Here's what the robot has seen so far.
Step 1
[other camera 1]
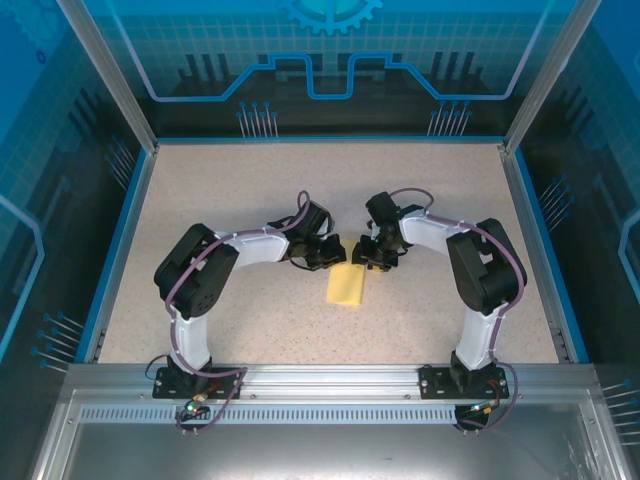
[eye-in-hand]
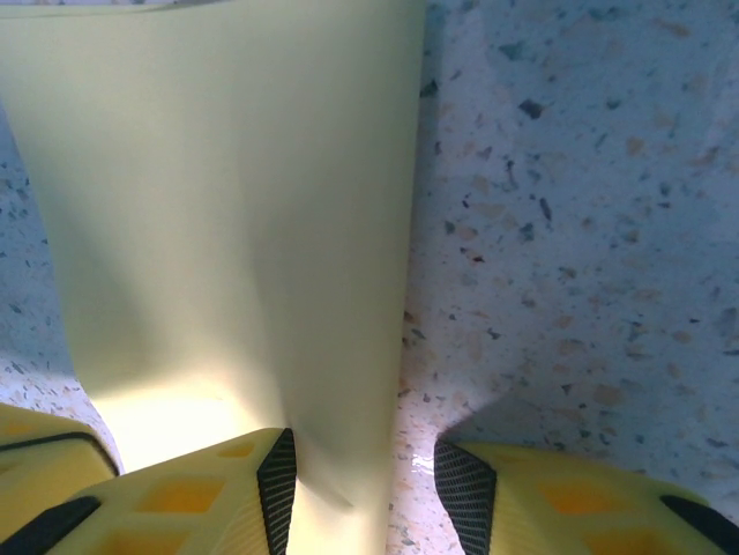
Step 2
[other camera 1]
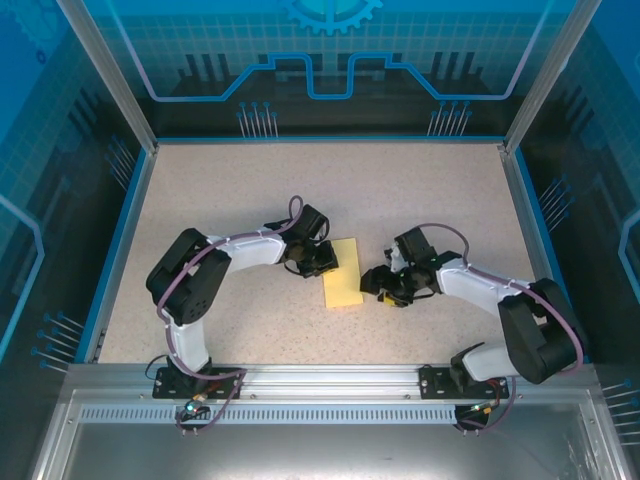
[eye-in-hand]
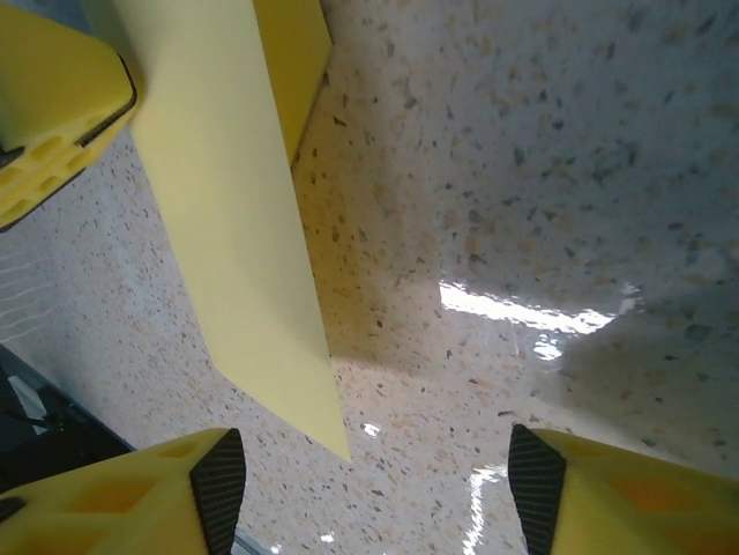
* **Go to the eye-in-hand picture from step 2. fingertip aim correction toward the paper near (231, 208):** left by 1.5 inches; up by 1.4 inches
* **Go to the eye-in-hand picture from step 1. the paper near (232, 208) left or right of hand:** left
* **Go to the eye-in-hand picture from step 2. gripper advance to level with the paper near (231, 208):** 2.0 inches
